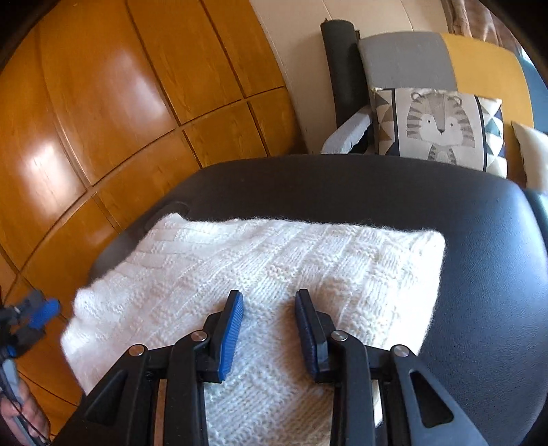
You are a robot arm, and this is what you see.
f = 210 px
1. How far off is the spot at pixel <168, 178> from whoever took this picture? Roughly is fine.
672 millimetres.
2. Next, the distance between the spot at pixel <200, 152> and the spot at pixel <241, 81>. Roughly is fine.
425 millimetres.
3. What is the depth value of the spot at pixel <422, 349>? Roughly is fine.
105 millimetres.
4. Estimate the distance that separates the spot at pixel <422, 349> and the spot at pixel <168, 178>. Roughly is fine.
789 millimetres.
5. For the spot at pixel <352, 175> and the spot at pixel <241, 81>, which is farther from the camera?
The spot at pixel <241, 81>.
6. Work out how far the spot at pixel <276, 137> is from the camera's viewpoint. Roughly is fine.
1047 millimetres.
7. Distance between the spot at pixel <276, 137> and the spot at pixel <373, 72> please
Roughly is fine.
623 millimetres.
